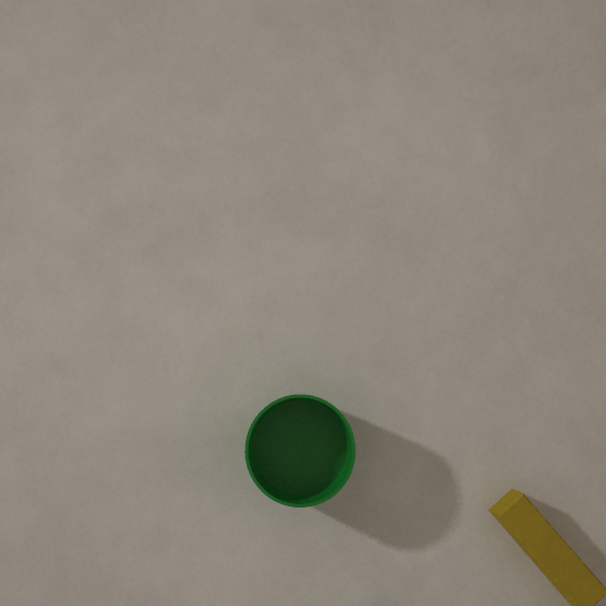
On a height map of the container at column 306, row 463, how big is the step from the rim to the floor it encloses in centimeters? 2.6
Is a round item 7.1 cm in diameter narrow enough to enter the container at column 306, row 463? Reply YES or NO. NO.
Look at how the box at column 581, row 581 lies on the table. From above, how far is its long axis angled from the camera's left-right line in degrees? 50
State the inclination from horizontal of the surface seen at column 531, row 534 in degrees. 0
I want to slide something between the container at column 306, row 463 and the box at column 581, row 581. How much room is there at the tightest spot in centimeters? 7.2
